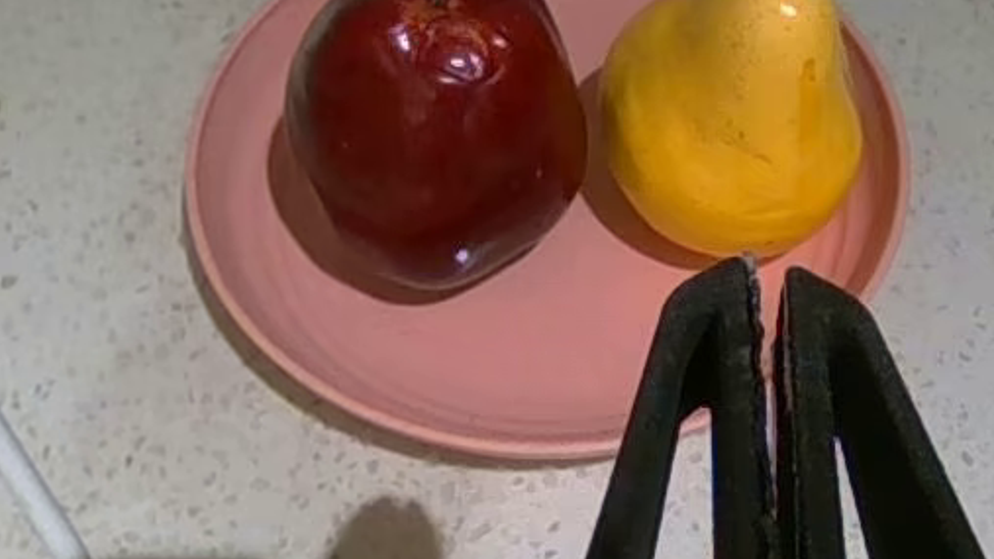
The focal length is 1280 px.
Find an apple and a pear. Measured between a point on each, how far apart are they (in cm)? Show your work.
Apple: pixel (436, 128), depth: about 30.0 cm
Pear: pixel (724, 89), depth: about 31.7 cm
Offset across the image: about 7.0 cm
Depth offset = 31.7 - 30.0 = 1.7 cm
Straight-line distance = sqrt(offset across the image^2 + depth offset^2) = sqrt(7.0^2 + 1.7^2) = 7.2 cm
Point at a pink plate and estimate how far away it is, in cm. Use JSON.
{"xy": [497, 367], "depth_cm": 35.0}
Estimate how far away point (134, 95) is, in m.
0.402
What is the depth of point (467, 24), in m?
0.297
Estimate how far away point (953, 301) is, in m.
0.378
